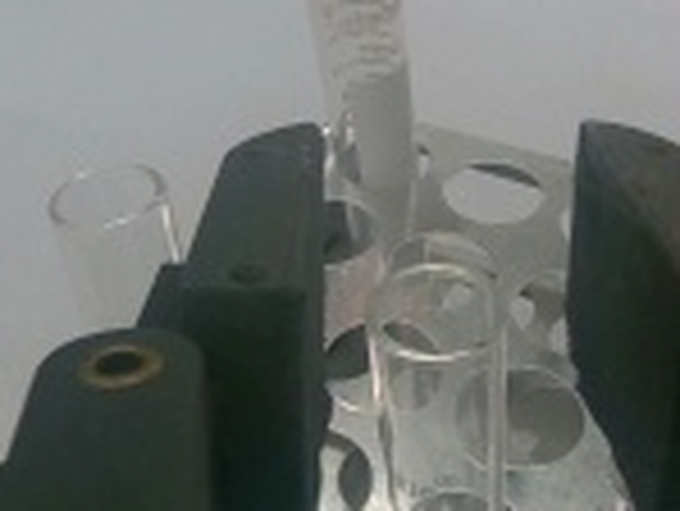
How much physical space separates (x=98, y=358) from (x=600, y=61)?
0.307 meters

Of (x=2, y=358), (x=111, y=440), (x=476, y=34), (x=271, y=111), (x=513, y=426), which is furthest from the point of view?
(x=476, y=34)

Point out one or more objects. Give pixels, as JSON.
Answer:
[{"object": "uncapped clear glass tube", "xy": [440, 426]}]

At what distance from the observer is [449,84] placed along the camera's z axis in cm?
34.3

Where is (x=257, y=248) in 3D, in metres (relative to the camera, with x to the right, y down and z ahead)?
(-0.007, -0.001, 0.083)

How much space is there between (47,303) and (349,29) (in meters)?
0.144

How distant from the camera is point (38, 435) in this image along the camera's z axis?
0.066 metres

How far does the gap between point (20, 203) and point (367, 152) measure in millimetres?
162

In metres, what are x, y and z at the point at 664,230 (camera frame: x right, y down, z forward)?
(0.026, -0.002, 0.080)

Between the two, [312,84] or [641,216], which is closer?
[641,216]

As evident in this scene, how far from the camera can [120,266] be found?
0.124m

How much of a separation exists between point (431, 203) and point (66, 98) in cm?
20.6

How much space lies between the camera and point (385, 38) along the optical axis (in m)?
0.171

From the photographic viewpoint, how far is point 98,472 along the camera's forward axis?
0.063 m

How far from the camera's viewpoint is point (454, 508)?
0.119 metres

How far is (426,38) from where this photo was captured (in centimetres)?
36.6

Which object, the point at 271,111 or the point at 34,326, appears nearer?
the point at 34,326

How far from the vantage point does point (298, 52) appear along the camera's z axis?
1.193 ft
